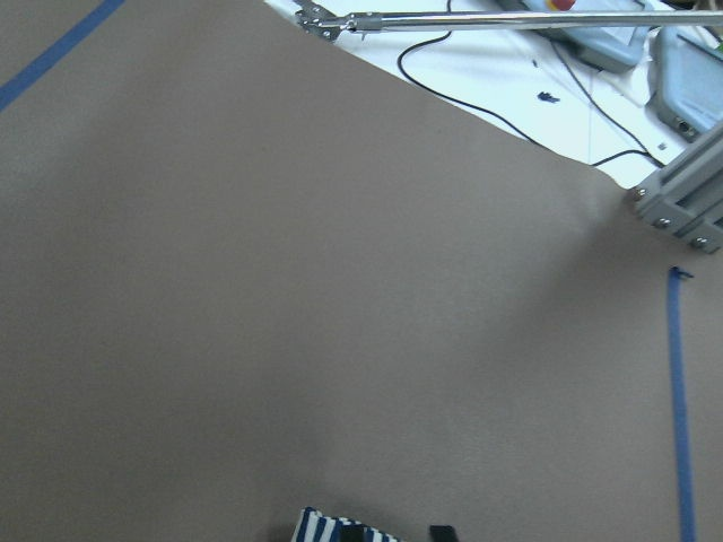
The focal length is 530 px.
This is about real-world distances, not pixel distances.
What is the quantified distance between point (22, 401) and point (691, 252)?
1.351ft

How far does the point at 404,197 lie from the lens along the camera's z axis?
0.315 meters

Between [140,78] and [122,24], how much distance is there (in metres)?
0.046

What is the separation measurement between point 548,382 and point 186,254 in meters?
0.196

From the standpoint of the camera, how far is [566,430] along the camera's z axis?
0.267 m

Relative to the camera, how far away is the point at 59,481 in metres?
0.186

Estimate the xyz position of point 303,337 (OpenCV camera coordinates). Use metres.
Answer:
(-0.027, 0.029, 0.246)

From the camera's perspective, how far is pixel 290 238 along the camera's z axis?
0.272 m

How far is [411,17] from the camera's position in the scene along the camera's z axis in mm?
549

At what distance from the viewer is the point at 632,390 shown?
29.6cm

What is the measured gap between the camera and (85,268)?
0.749 feet

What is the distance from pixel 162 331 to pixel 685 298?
32.8cm

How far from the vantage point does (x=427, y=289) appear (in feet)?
0.934

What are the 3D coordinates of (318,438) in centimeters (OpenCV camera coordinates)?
(-1.9, 7.0, 22.4)

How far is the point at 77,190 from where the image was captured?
0.806ft

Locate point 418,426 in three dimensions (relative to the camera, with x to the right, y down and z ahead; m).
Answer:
(0.026, 0.070, 0.242)

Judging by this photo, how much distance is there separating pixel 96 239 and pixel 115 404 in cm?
7.7

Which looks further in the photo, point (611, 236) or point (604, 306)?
point (611, 236)

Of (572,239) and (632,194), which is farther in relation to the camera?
(632,194)

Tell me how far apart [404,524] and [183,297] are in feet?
0.448

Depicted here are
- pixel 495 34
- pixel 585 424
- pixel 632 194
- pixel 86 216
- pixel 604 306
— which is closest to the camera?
pixel 86 216

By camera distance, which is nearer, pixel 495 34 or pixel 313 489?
pixel 313 489

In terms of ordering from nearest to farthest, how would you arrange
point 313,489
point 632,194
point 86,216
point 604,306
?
point 313,489 < point 86,216 < point 604,306 < point 632,194
